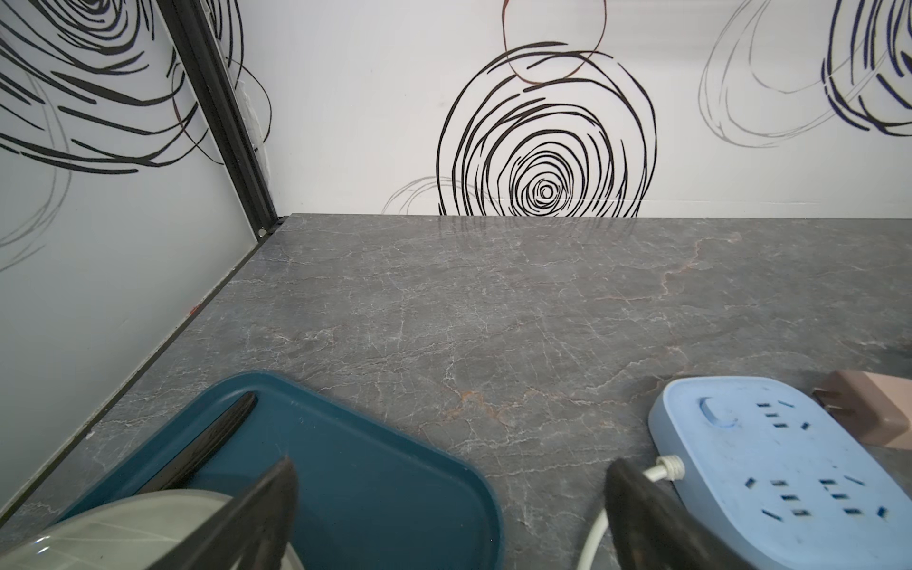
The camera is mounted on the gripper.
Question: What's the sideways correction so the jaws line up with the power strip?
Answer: 170 mm right.

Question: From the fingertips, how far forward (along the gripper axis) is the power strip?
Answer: 40 mm.

